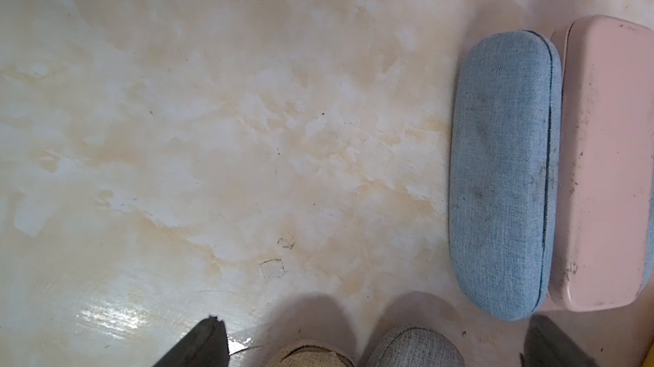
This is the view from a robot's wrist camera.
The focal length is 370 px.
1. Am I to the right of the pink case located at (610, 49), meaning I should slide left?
nope
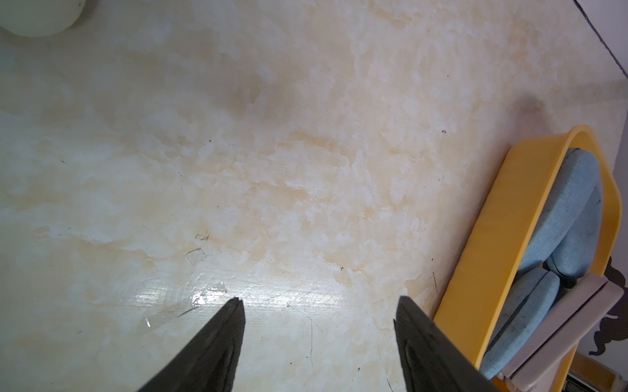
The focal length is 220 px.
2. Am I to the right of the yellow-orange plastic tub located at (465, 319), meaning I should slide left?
nope
